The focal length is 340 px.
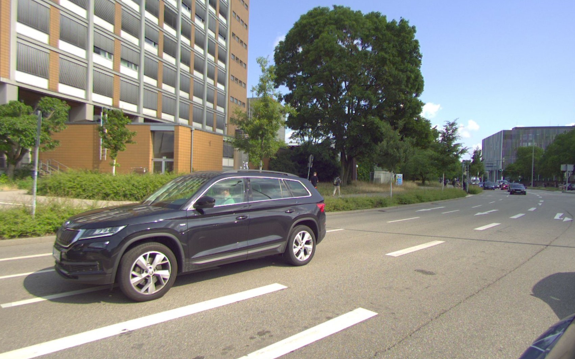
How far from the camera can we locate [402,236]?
963cm

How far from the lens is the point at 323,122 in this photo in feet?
106

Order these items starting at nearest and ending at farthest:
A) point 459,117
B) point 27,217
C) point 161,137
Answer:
point 27,217 → point 161,137 → point 459,117

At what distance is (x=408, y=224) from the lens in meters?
12.4

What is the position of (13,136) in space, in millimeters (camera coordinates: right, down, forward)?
(-19486, -2969, 22916)

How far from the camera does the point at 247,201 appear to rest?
5.38 meters

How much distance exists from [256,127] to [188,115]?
36.7 meters

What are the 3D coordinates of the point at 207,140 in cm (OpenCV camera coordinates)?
(-691, -325, 2851)

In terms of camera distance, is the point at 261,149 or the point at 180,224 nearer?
the point at 180,224

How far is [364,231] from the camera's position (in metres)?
10.4

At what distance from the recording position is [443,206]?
2115cm

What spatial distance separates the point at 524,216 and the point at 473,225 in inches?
207

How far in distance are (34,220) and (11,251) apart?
1.51 m

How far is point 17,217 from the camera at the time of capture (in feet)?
25.9

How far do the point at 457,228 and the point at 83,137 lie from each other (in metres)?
27.5

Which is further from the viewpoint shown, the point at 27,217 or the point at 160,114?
the point at 160,114

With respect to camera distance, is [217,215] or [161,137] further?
[161,137]

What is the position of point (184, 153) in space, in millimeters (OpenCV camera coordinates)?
(-8017, -1959, 25667)

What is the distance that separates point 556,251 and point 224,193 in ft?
24.2

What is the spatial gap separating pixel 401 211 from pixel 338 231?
859cm

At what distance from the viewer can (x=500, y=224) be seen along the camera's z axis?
1271 cm

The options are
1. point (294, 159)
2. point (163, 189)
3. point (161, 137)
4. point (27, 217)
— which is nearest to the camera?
point (163, 189)

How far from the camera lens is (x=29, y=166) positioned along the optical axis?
91.5ft
